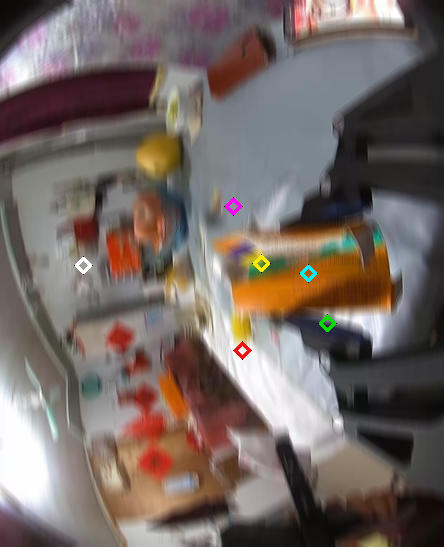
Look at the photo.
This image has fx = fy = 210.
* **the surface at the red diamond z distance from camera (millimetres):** 443
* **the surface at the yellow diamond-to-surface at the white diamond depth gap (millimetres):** 1917
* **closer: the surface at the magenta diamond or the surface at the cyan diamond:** surface at the cyan diamond
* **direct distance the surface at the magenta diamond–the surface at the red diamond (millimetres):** 301
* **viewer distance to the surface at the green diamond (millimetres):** 88
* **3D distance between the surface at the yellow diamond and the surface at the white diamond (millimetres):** 2624
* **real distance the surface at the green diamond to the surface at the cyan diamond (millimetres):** 30
